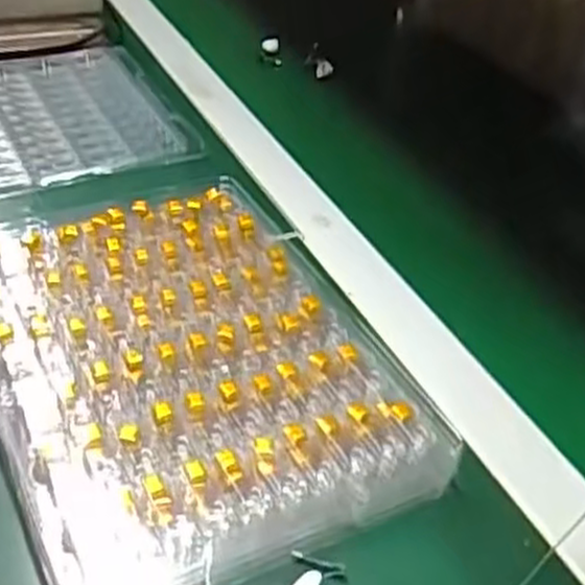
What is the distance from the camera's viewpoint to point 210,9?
1.076 meters

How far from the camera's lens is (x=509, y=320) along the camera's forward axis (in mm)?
878

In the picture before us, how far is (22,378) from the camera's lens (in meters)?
0.421

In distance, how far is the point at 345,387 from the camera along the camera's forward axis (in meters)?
0.432

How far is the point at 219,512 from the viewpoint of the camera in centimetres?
37.0

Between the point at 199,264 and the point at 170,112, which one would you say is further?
the point at 170,112

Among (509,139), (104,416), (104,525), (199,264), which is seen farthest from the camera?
(509,139)

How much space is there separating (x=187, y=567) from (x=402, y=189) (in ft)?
1.893

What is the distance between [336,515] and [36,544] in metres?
0.134

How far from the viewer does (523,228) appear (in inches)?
33.63

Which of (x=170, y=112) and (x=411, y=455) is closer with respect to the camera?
(x=411, y=455)

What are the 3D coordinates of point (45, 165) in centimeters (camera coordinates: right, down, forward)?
(-18.6, -9.6, 62.1)

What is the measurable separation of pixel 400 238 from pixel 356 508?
52.2 centimetres

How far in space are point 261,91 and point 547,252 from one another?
32.7 cm

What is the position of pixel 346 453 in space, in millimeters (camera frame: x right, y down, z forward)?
(25, 76, 400)

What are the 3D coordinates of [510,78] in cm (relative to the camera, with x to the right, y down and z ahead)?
(20.2, -19.9, 79.0)

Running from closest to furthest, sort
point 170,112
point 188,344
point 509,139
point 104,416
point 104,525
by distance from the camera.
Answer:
point 104,525 < point 104,416 < point 188,344 < point 170,112 < point 509,139

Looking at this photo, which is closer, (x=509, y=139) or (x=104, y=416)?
(x=104, y=416)

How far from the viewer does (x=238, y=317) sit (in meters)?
0.471

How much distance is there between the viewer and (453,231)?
0.873 meters

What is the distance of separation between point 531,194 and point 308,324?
17.83 inches

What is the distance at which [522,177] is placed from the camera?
0.837 metres

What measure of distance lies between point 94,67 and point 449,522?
52.1cm
